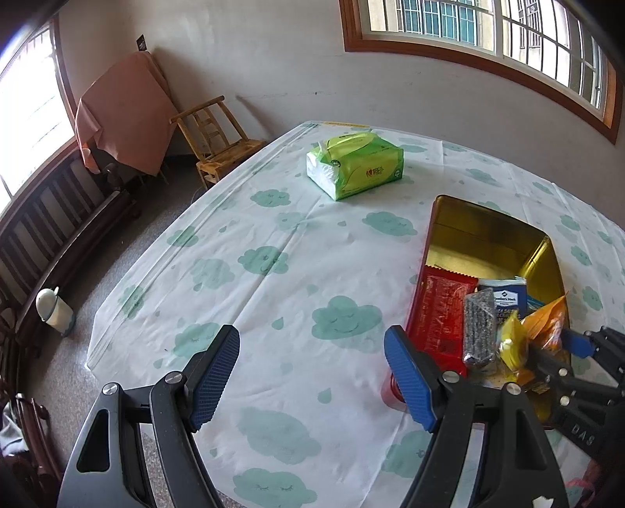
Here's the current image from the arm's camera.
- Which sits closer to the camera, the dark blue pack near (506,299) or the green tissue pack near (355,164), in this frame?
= dark blue pack
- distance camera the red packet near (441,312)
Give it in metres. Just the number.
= 0.18
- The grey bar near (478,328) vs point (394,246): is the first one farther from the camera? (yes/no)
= no
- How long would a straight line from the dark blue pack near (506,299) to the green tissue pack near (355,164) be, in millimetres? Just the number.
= 257
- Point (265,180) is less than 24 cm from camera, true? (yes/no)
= no
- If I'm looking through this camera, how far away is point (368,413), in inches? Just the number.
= 6
